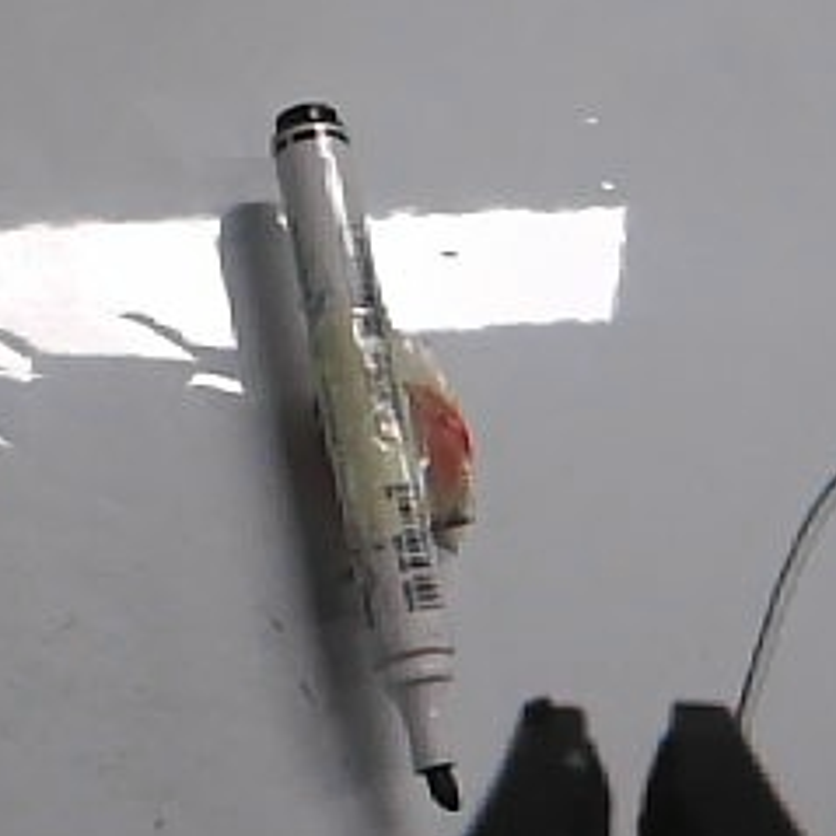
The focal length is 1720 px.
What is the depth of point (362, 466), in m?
0.32
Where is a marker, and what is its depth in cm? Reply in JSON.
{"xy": [355, 358], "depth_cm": 32.7}
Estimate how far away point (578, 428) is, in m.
0.37
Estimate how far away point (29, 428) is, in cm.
31.1
